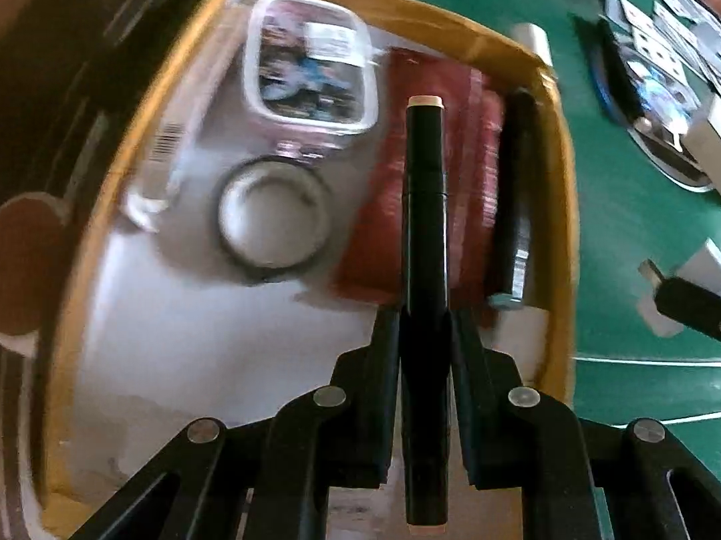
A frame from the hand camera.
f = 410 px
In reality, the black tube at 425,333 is 1.3 cm wide.
